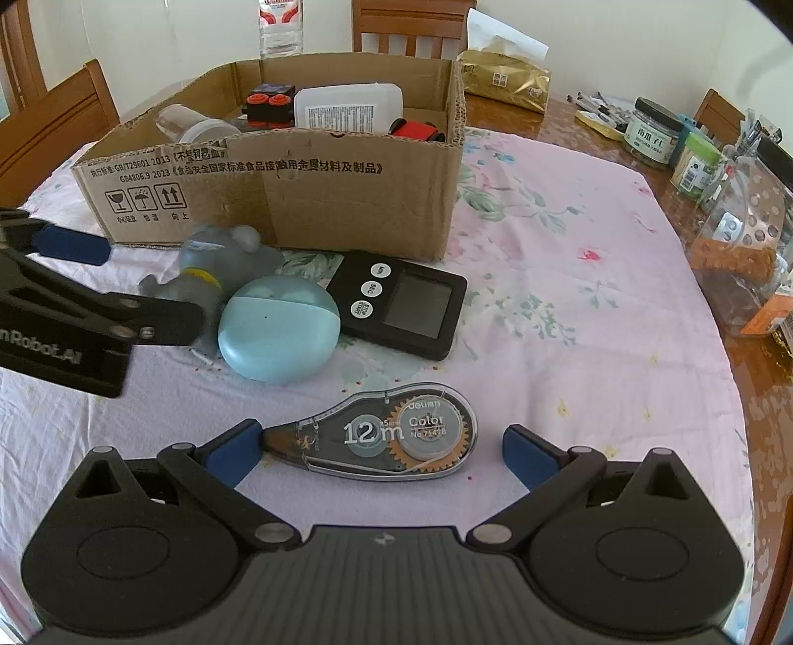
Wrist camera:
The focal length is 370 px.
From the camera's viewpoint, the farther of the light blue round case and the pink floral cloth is the pink floral cloth.
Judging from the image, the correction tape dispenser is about 0.08 m long.
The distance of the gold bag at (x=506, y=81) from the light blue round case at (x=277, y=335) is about 0.45 m.
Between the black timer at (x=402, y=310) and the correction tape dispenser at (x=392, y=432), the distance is 0.06 m.
